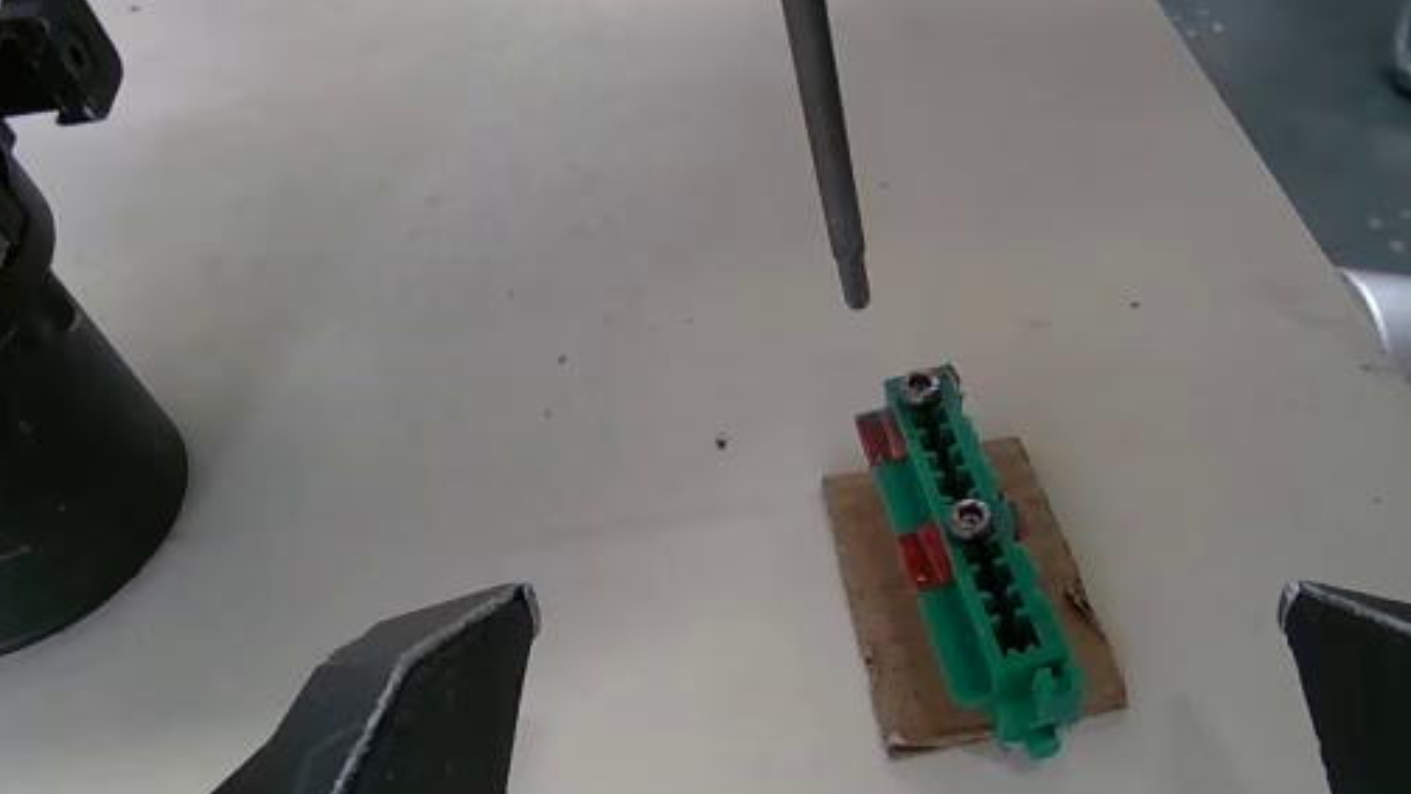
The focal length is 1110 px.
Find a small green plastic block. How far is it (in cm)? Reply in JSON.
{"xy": [1000, 638], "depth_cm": 12.0}
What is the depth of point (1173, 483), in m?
0.145
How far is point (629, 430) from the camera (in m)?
0.156
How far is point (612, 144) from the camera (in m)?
0.194
